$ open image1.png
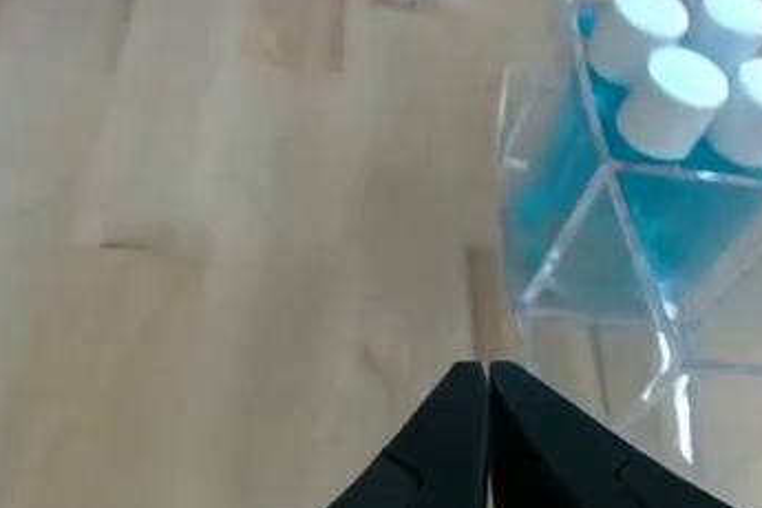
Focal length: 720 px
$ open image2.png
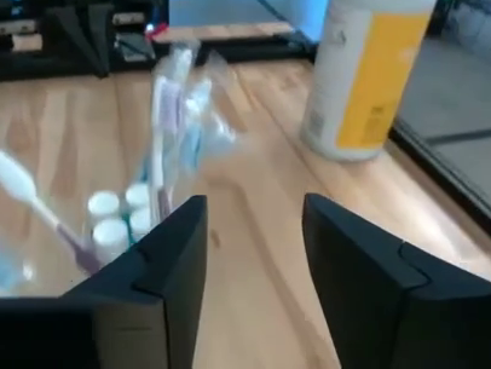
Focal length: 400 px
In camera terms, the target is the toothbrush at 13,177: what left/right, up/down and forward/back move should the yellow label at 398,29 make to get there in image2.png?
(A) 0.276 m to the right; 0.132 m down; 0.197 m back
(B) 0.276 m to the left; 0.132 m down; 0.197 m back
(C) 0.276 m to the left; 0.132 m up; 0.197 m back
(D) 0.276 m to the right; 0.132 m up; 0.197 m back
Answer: B
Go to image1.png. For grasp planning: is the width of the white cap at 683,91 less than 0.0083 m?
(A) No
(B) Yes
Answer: A
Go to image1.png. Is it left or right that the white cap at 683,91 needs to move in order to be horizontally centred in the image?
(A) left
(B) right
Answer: A
